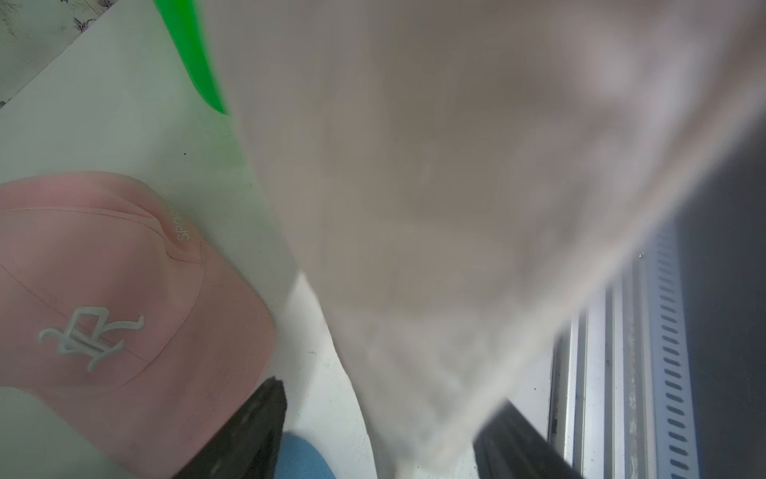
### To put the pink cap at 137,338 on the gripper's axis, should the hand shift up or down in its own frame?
down

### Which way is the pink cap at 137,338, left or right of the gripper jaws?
left

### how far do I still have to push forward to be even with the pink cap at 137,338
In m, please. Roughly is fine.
0.09

